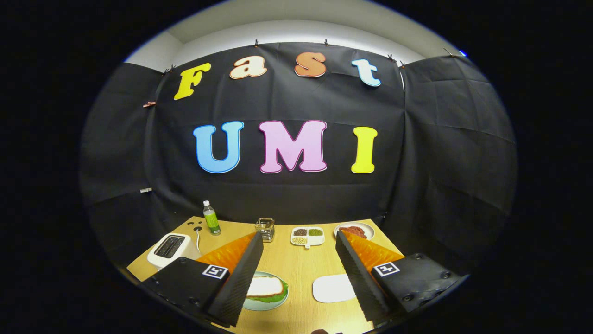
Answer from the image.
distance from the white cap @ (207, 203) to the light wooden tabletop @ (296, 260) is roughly 49.7 cm
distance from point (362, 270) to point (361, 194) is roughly 86.0 cm
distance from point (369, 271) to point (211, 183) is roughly 91.9 cm
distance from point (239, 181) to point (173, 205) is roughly 61.4 cm
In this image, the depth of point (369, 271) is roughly 6.9 cm.
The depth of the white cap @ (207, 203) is 61.4 cm.
